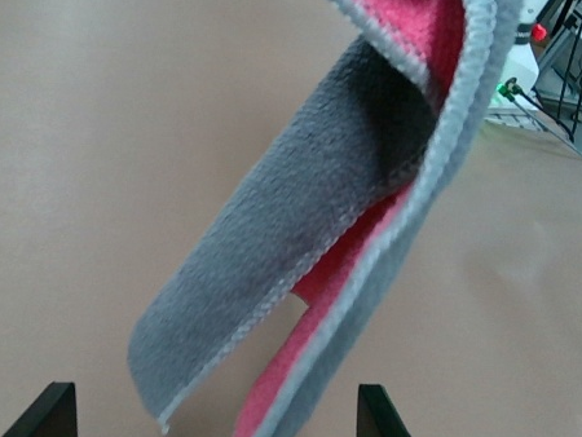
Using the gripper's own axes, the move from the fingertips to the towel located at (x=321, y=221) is 3.2 cm to the right, 5.9 cm up and 0.7 cm back.
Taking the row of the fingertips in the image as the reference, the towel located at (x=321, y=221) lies above it.
